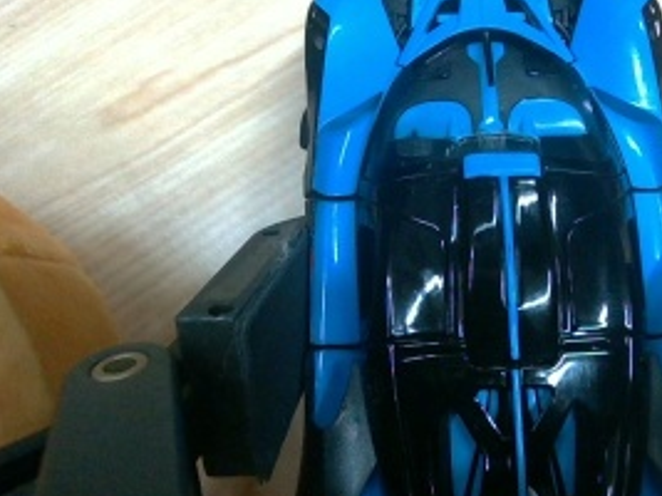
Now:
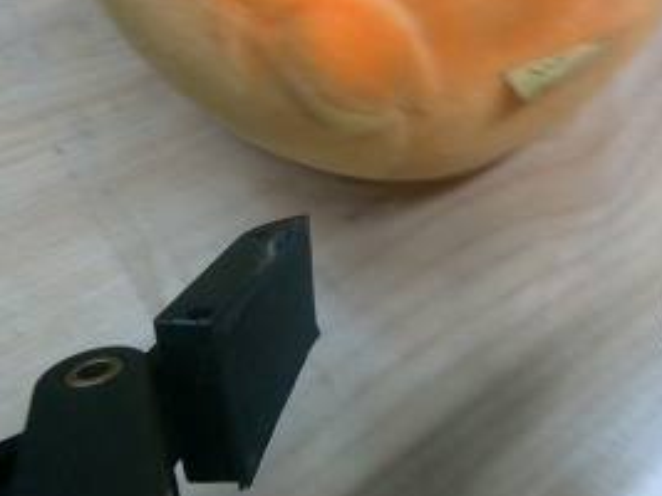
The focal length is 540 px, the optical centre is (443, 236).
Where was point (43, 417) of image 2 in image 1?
on the gripper
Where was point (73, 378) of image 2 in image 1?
on the gripper
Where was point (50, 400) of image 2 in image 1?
on the gripper
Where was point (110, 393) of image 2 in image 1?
on the gripper
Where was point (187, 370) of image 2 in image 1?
on the gripper
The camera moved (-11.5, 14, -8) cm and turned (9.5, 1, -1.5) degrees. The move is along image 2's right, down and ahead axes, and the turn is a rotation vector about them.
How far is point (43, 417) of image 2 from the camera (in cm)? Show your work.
In image 1: it moves with the camera, so can't triangulate
Depth ~ 5.6 cm
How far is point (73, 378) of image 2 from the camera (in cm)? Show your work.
In image 1: it moves with the camera, so can't triangulate
Depth ~ 6.3 cm
